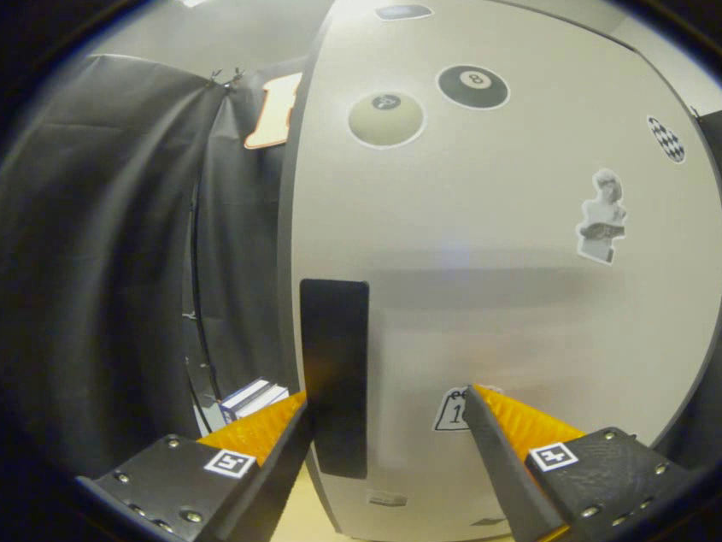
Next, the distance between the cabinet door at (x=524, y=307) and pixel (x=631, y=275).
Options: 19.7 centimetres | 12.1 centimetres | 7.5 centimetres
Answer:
7.5 centimetres
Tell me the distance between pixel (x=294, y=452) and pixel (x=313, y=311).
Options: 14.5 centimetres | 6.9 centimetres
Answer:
6.9 centimetres
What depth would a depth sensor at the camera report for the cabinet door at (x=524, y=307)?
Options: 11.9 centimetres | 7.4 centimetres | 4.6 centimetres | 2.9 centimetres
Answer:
11.9 centimetres
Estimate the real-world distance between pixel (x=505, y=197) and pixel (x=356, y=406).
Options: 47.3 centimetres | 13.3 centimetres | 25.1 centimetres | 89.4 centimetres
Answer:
13.3 centimetres
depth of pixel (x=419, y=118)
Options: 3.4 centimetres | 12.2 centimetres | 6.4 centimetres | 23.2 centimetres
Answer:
12.2 centimetres
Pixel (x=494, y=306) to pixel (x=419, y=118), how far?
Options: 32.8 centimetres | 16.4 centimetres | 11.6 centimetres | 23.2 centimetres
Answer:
11.6 centimetres
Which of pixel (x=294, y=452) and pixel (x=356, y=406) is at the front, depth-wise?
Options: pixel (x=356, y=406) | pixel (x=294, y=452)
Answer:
pixel (x=294, y=452)
